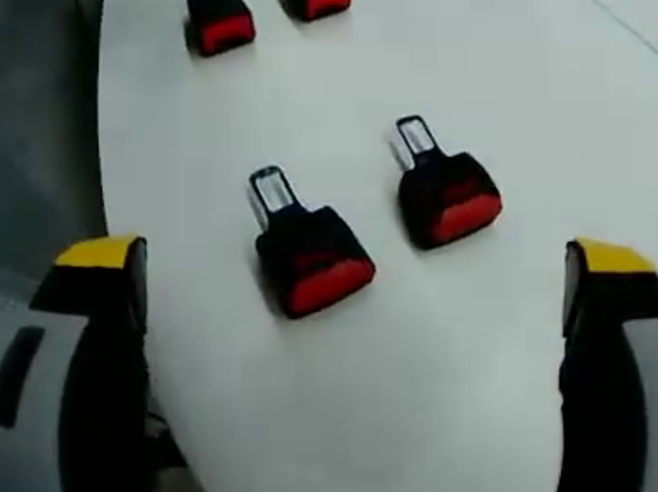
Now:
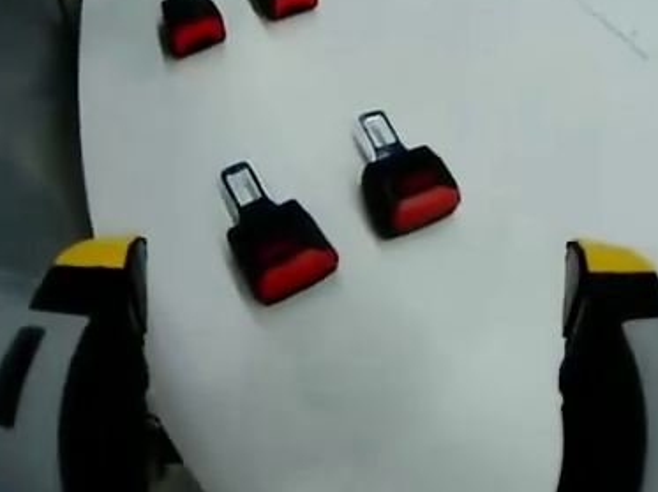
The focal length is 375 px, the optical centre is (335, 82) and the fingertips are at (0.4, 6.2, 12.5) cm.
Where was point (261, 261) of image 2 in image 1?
[291, 271]
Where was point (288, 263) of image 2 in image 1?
[321, 274]
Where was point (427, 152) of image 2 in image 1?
[468, 159]
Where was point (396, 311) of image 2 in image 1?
[433, 325]
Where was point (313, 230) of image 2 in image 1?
[349, 239]
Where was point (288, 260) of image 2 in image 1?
[321, 270]
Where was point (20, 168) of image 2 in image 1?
[32, 169]
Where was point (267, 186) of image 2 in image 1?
[298, 191]
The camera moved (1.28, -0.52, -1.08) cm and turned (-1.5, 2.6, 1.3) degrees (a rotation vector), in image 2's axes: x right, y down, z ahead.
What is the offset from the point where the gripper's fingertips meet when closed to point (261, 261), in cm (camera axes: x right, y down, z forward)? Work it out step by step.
In image 1: (291, 271)
Lens distortion: too large to triangulate
Depth ≈ 17.2 cm
Right of the camera ≈ -3.8 cm
Down from the camera ≈ 9.1 cm
Offset = (right, down, depth) - fingertips = (-3.8, 9.1, 17.2) - (0.4, 6.2, 12.5) = (-4.2, 2.9, 4.7) cm
Is that point where the fingertips would close? no
